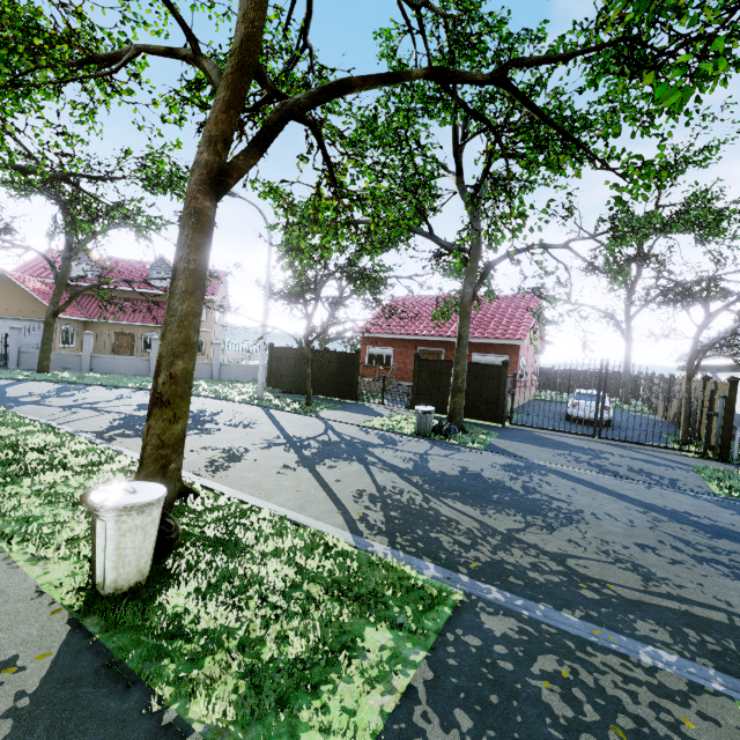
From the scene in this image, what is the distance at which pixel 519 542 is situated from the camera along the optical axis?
18.2 feet

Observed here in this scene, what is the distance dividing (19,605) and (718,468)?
1511cm

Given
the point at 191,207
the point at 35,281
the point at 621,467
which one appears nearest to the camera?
the point at 191,207

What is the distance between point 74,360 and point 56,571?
2381 centimetres

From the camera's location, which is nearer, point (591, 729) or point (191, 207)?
point (591, 729)

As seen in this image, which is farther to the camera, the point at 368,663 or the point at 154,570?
the point at 154,570

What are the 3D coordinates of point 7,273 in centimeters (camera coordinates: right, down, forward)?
(-2403, -640, 2453)

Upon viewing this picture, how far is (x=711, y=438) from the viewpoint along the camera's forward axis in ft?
41.8

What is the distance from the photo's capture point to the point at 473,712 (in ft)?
8.92

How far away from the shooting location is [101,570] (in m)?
3.54

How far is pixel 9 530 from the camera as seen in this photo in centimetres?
455

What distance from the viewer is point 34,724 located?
2.37 metres

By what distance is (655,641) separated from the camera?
3750 mm

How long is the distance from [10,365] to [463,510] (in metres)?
27.3

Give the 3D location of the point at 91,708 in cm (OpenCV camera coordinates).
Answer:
(-188, 228, 250)

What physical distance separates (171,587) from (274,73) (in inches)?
677

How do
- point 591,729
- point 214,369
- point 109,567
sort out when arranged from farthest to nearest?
point 214,369
point 109,567
point 591,729

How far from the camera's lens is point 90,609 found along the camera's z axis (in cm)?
339

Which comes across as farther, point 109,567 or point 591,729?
point 109,567

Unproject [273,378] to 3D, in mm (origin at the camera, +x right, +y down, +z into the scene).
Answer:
(-5545, 498, 21250)

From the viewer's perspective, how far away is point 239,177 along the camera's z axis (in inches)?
221

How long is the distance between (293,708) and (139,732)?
3.18ft

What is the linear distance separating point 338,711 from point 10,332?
92.9 feet
